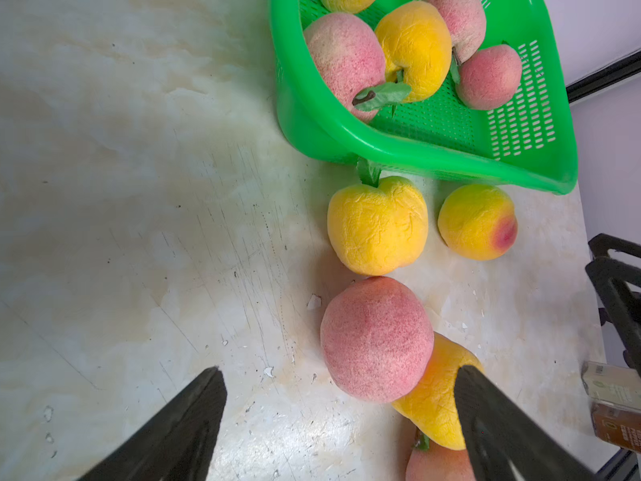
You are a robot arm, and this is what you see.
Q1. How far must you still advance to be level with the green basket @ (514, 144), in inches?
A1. 12.1 inches

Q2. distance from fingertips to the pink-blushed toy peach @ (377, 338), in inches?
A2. 2.8 inches

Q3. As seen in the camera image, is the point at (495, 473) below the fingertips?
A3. yes

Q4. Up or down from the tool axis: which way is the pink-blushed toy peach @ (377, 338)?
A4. down

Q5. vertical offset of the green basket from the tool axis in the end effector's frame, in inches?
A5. up: 0.9 inches

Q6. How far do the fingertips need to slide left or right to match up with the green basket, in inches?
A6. right: 9.3 inches

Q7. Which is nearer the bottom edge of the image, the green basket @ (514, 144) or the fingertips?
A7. the fingertips

